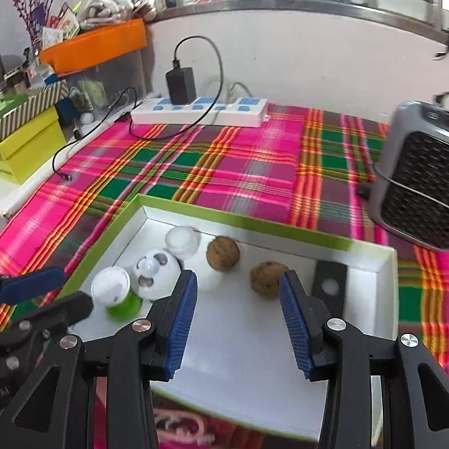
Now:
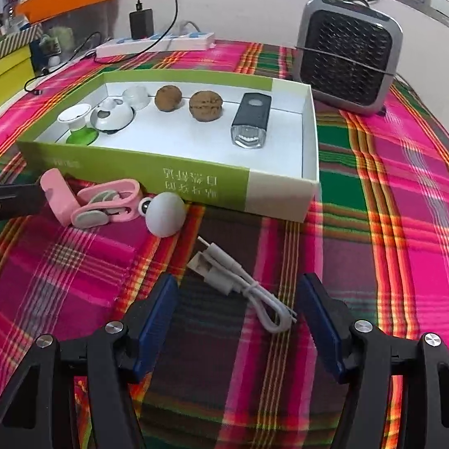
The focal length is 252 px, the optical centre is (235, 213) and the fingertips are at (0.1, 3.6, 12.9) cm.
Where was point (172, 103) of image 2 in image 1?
[228, 265]
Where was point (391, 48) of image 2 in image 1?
out of view
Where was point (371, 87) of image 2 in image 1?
out of view
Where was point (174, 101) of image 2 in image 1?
[231, 263]
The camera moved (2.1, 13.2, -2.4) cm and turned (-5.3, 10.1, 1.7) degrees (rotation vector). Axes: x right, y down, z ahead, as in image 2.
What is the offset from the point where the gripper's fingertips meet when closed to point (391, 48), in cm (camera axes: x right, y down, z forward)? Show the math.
Match in image 1: out of view, so can't triangulate
Estimated depth ≈ 18.1 cm
Right of the camera ≈ 16.1 cm
Down from the camera ≈ -17.1 cm
Offset = (right, down, depth) - fingertips = (16.1, -17.1, 18.1) - (0.1, 3.6, 12.9) = (16.0, -20.7, 5.2) cm
Is that point where the fingertips would close? no
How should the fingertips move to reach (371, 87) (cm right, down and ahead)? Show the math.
Match in image 1: out of view, so can't triangulate
Estimated depth ≈ 21.9 cm
Right of the camera ≈ 14.7 cm
Down from the camera ≈ -13.7 cm
Offset = (right, down, depth) - fingertips = (14.7, -13.7, 21.9) - (0.1, 3.6, 12.9) = (14.6, -17.3, 9.0) cm
Is that point where the fingertips would close? no
